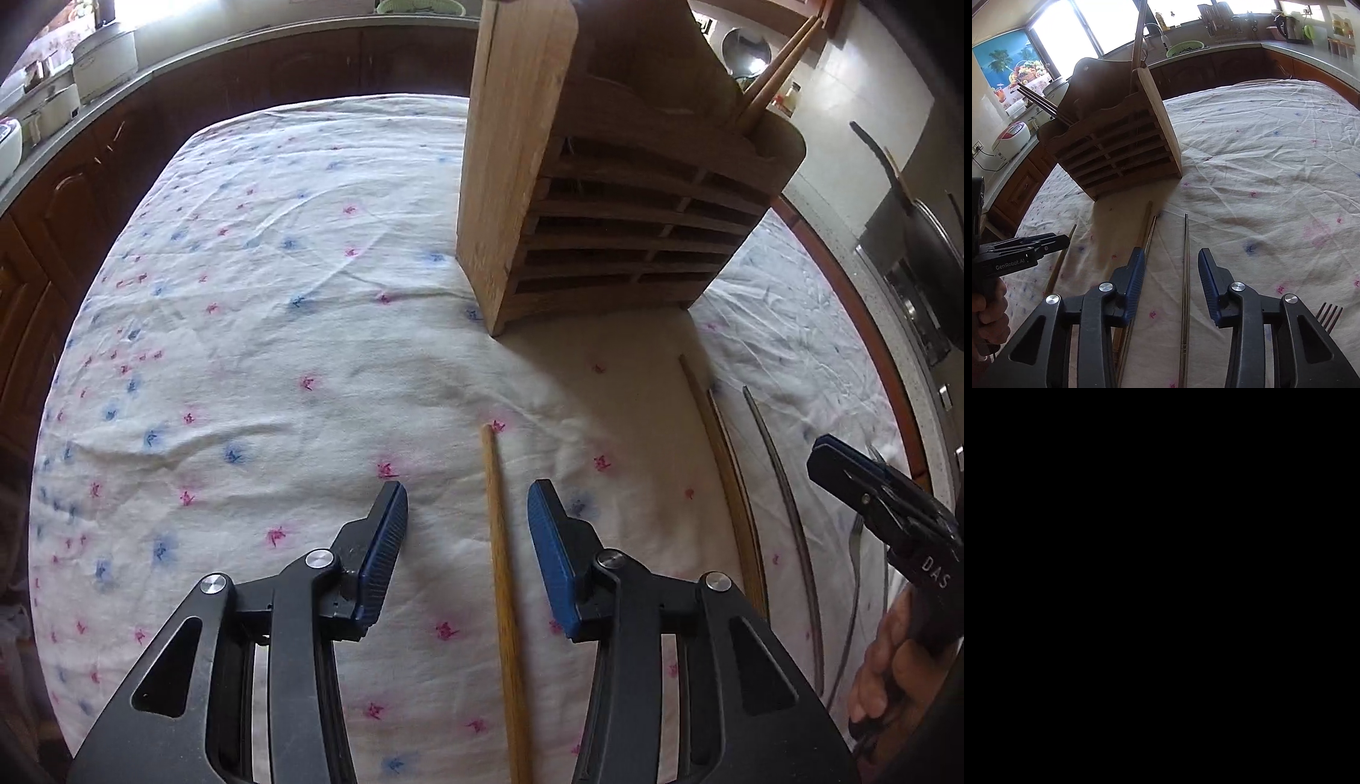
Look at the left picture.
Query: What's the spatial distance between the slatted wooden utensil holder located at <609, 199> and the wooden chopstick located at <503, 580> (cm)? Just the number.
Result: 13.5
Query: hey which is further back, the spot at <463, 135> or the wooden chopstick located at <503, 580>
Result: spot at <463, 135>
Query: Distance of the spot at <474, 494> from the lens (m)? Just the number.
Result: 0.129
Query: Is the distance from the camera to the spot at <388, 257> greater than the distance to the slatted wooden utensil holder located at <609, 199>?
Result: Yes.
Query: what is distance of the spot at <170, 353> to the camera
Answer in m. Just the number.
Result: 0.135
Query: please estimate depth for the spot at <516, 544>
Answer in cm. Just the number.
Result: 12.2
